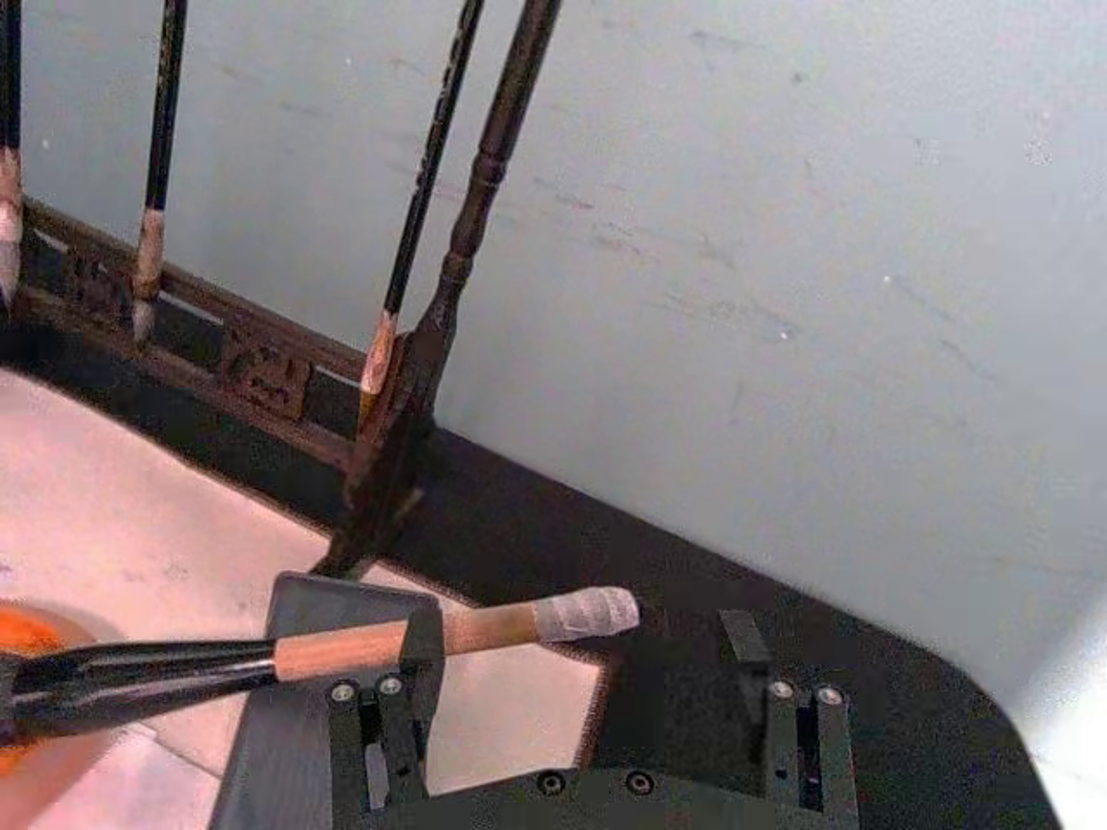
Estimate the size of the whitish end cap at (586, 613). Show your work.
True span: about 3.4 cm
Edge pixels: (536, 620), (637, 607)
Span in the image = sqrt((637 - 536)^2 + (620 - 607)^2) = 102 px
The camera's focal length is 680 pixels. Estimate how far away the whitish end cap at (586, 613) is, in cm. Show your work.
Distance = focal length * true span / span in the image = 680 * 3.4 / 102 = 22.7 cm
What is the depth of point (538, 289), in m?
0.443
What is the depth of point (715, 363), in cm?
42.8
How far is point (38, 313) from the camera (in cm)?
34.3
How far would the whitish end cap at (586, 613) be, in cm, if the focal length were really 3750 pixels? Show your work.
Distance = focal length * true span / span in the image = 3750 * 3.4 / 102 = 125.0 cm
